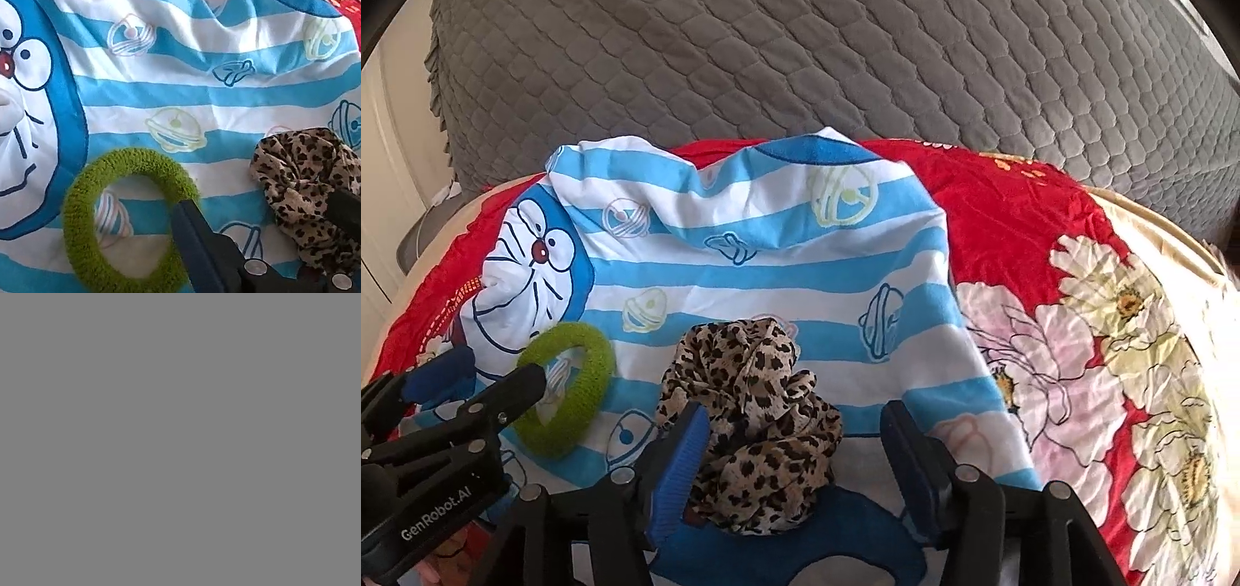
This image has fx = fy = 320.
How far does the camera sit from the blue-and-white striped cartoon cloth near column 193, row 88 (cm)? Approx. 22.7 centimetres.
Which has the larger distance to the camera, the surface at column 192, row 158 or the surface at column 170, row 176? The surface at column 192, row 158.
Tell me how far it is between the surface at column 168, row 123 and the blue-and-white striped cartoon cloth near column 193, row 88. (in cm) Approx. 3.8 centimetres.
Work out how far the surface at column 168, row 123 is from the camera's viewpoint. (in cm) Approx. 20.7 centimetres.
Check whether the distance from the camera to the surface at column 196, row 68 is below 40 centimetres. Yes.
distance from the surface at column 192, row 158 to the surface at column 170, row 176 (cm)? Approx. 3.3 centimetres.
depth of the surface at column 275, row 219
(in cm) Approx. 17.4 centimetres.
